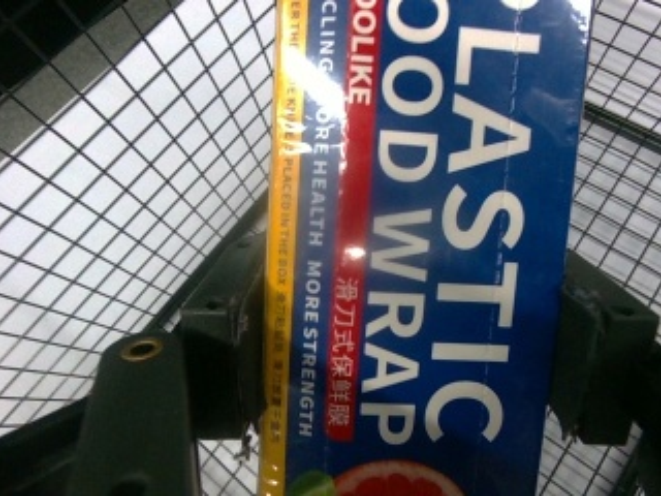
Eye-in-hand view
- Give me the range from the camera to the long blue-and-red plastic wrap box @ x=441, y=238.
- 6.9 cm
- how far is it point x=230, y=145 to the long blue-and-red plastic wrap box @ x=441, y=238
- 19.6 cm
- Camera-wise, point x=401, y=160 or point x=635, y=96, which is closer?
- point x=401, y=160
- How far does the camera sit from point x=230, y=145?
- 24.4 cm
